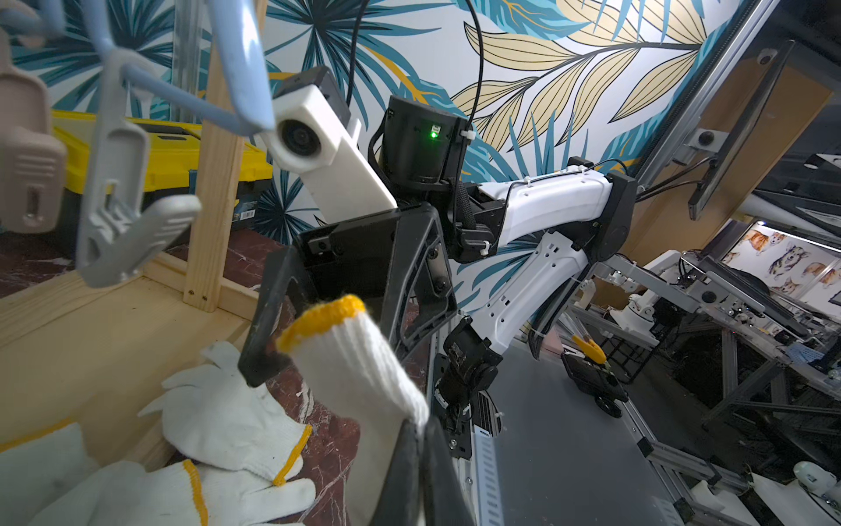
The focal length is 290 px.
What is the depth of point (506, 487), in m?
0.451
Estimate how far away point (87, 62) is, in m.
0.506
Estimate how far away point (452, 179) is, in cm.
26.7
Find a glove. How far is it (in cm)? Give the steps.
Pixel: (226, 428)
Edges: (177, 373), (288, 470)
Span in pixels = sqrt((288 - 177)^2 + (470 - 373)^2) = 147 px
Real span ≈ 17.1 cm
Depth = focal length * real span / span in pixels = 290 * 17.1 / 147 = 33.7 cm
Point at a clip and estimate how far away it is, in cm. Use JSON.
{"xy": [124, 238], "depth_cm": 9.4}
